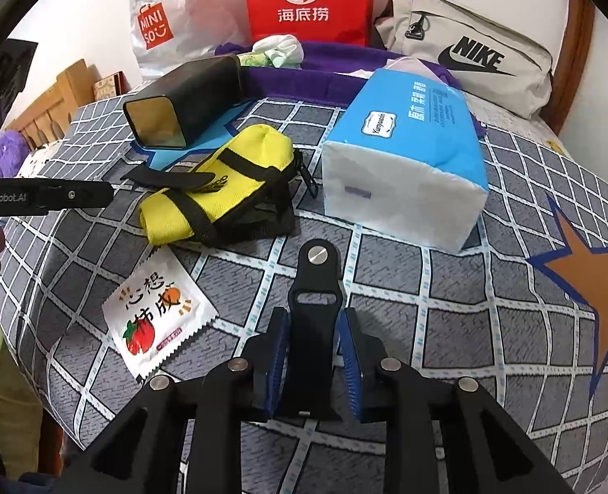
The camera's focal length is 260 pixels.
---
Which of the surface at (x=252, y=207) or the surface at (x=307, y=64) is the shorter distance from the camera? Pretty sure it's the surface at (x=252, y=207).
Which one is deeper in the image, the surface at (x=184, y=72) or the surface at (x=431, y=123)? The surface at (x=184, y=72).
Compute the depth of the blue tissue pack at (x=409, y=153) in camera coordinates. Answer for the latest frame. It's about 10.8 cm away.
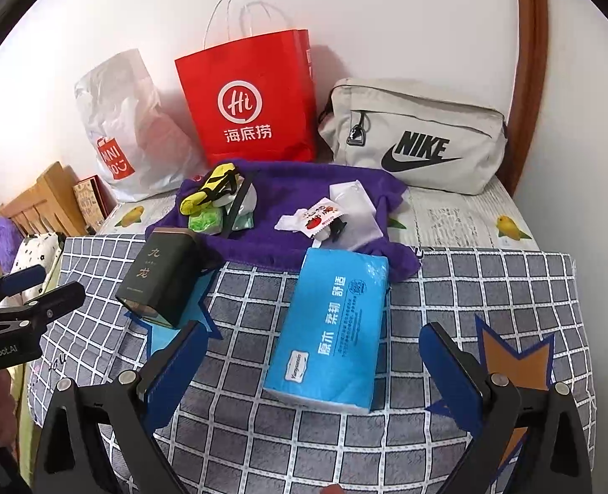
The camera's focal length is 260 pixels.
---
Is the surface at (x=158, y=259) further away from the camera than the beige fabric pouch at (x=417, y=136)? No
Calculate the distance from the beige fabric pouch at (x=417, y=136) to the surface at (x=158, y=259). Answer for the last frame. Straight line: 42.5 cm.
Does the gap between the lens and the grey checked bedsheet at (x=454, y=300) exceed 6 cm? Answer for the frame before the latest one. Yes
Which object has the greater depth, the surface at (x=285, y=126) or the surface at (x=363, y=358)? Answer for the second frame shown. The surface at (x=285, y=126), it's more distant.
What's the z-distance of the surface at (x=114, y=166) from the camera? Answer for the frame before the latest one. 20.8 cm or so.
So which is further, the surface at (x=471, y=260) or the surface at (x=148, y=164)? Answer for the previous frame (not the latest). That's the surface at (x=148, y=164).
